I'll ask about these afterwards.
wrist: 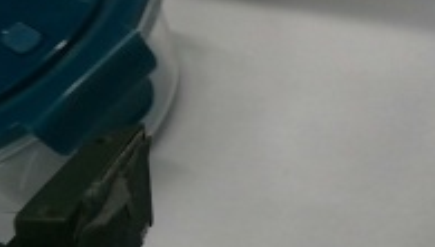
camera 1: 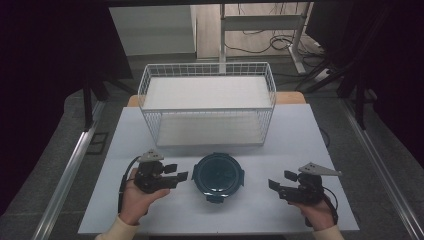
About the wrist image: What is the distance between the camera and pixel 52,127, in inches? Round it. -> 7
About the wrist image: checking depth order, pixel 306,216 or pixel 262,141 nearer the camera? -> pixel 306,216
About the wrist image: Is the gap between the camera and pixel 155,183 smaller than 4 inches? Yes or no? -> no
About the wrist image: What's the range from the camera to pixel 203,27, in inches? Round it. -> 11
